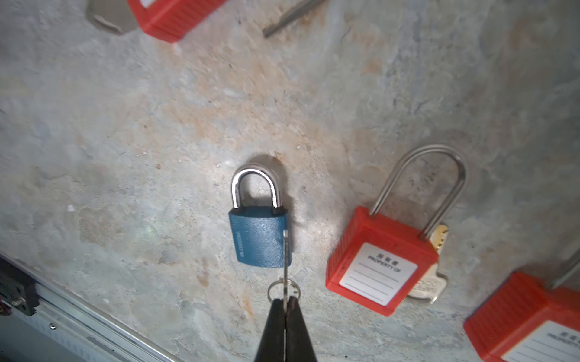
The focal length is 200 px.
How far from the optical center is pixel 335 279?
114 millimetres

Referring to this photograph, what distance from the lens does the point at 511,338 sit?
0.327 feet

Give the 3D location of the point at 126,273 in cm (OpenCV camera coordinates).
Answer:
(-15.1, 7.2, 20.1)

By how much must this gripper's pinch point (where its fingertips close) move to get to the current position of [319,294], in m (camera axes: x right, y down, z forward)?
(0.029, 0.017, 0.052)

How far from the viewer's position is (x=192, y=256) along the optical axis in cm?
16.7

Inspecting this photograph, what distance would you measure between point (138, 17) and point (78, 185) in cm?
14.9

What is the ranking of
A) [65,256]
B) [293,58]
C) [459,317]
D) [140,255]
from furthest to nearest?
[65,256], [140,255], [459,317], [293,58]

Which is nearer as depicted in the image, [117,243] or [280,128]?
[280,128]

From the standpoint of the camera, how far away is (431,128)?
9.3 cm

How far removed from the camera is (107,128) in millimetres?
141

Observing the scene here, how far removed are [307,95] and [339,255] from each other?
0.081m

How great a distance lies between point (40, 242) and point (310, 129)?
31.1 centimetres

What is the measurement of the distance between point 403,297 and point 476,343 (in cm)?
5.4

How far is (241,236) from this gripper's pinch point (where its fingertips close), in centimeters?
4.8

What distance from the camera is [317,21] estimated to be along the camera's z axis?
0.090m

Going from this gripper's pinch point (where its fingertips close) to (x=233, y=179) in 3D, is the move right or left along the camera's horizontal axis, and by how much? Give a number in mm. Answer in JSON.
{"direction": "left", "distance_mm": 27}

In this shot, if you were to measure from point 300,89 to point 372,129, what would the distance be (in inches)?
1.58

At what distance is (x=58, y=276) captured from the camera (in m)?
0.240

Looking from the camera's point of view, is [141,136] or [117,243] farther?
[117,243]

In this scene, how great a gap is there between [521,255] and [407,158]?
0.245ft

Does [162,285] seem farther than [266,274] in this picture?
Yes

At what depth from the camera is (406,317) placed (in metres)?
0.135

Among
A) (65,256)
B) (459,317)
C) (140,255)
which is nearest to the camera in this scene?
(459,317)

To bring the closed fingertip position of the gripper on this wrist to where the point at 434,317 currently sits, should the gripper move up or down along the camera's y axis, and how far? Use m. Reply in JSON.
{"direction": "down", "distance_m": 0.022}

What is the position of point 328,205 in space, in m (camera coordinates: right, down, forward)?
(0.029, 0.006, 0.120)

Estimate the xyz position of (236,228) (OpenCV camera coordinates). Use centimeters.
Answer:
(-2.7, 2.0, 12.6)

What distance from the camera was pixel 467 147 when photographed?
0.302ft
